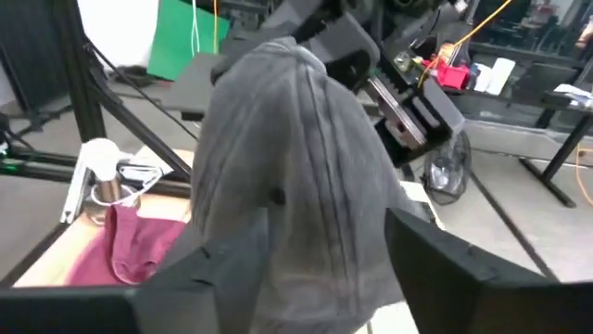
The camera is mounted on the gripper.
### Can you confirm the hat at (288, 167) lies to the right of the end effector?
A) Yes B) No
B) No

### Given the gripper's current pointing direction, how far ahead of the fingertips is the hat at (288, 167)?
1.0 centimeters

